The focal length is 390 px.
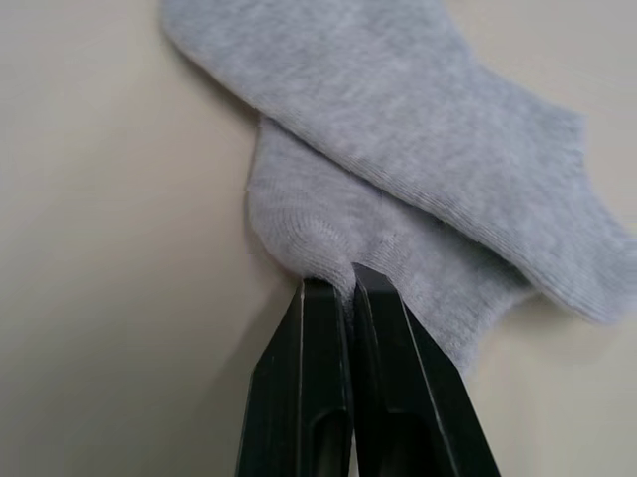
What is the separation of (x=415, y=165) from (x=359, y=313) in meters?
0.05

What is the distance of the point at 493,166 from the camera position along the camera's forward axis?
11.0 centimetres

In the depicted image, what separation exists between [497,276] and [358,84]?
6.7 cm

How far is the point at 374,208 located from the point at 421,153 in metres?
0.02

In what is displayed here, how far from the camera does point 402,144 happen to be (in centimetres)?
10.9

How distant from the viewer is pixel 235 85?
0.12 metres

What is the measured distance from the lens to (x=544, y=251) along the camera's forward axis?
0.322ft

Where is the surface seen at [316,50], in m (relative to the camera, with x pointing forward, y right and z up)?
(0.120, -0.001, 0.058)

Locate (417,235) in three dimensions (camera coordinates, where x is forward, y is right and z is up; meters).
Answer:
(0.104, 0.026, 0.001)

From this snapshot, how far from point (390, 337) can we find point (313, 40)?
0.318ft

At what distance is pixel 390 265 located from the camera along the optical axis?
99mm

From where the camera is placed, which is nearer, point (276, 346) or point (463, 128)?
point (276, 346)

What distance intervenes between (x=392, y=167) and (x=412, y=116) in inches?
0.79

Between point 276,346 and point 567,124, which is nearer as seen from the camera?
point 276,346

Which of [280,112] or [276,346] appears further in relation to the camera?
[280,112]

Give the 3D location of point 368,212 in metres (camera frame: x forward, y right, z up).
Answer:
(0.105, 0.013, 0.007)

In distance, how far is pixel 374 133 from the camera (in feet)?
0.36

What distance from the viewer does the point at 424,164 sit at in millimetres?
107

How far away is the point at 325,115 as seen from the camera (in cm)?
11.0

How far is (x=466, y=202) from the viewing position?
102 mm

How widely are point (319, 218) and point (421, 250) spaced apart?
2.8cm
